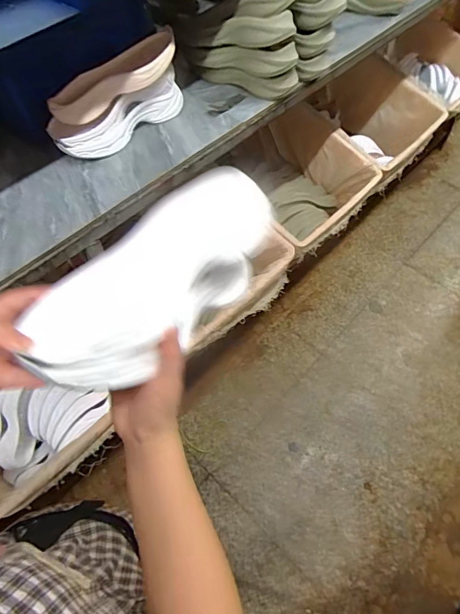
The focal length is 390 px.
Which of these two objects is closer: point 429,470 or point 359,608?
point 359,608

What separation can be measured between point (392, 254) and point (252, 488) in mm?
1216

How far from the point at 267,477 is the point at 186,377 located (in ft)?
1.514

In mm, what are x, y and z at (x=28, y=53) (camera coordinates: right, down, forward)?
(-348, -437, 680)

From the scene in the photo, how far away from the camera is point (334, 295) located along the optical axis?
171.0cm

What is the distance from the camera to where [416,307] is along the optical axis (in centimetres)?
168.5

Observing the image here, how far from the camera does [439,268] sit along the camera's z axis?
179.0 centimetres

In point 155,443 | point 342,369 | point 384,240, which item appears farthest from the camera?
point 384,240

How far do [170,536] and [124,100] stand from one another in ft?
2.389

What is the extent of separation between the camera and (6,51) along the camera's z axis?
66.1cm

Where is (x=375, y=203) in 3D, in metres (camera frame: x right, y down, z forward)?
(0.744, -0.527, 2.012)

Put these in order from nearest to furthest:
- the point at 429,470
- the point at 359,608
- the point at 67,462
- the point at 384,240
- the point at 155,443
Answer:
the point at 155,443 < the point at 67,462 < the point at 359,608 < the point at 429,470 < the point at 384,240

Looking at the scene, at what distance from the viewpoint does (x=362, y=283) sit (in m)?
1.759

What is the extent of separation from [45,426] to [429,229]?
1.838 meters

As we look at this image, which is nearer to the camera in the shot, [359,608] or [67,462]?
[67,462]

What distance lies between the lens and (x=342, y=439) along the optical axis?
137.6 cm

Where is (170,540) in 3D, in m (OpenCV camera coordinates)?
(-0.052, 0.204, 0.345)

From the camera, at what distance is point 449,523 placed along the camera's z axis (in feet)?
4.070

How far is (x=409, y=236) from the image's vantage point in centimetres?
189.8

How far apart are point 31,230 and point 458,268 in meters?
1.761

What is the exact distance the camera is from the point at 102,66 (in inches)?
28.84

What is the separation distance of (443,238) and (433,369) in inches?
28.24
